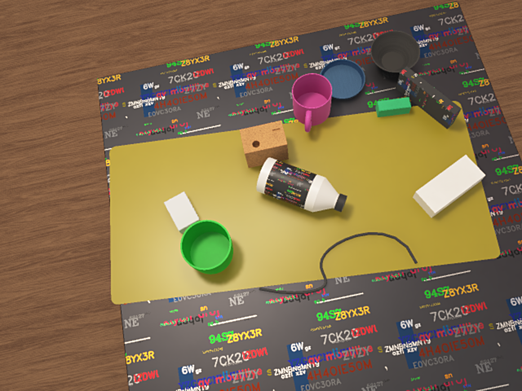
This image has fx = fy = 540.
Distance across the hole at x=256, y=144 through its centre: 14 mm
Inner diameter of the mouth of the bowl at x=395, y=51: 88 mm
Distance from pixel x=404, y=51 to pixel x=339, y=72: 130 mm
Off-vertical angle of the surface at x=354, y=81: 90 degrees
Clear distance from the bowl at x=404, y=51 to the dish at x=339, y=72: 27 mm
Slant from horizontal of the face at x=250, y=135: 0 degrees
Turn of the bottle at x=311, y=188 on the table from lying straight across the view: 23 degrees
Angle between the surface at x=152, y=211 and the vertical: 90 degrees
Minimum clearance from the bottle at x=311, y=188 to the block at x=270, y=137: 6 mm
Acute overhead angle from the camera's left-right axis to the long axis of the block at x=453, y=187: 36 degrees
